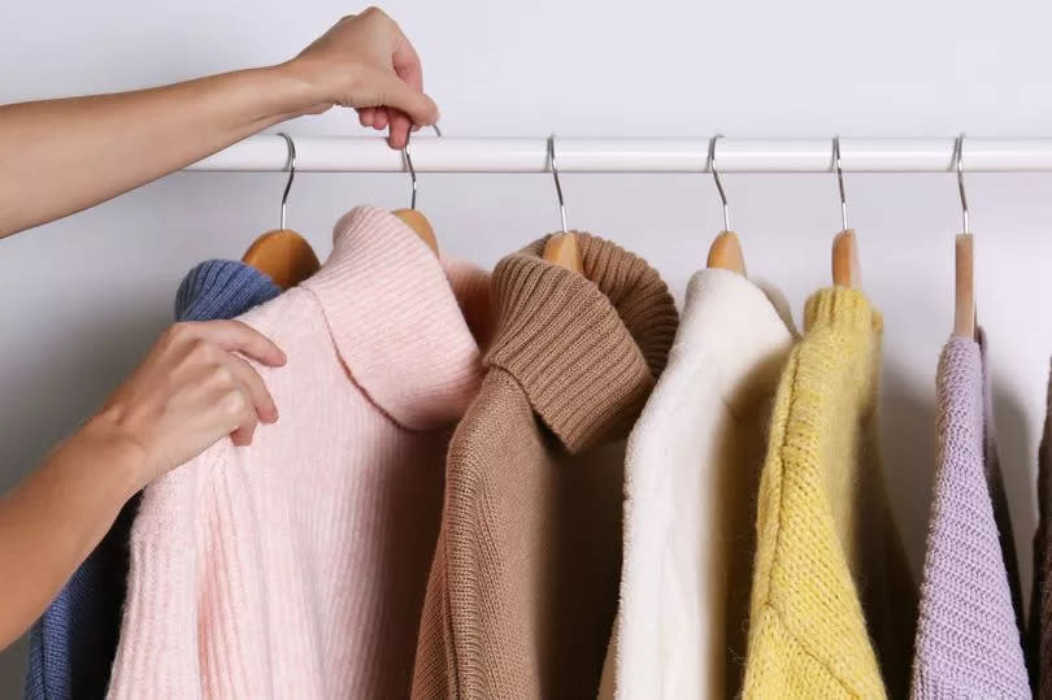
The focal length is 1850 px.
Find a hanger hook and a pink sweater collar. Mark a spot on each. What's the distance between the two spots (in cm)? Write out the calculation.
Hanger hook: at (961, 177), depth ≈ 147.2 cm
Pink sweater collar: at (401, 318), depth ≈ 125.5 cm
Gap across the image ≈ 44.6 cm
Depth gap = 147.2 - 125.5 = 21.7 cm
Distance = sqrt(gap across the image^2 + depth gap^2) = sqrt(44.6^2 + 21.7^2) = 49.6 cm
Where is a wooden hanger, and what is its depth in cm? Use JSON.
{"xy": [964, 261], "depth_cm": 140.4}
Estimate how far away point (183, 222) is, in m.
1.698
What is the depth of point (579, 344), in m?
1.219
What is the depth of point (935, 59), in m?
1.685
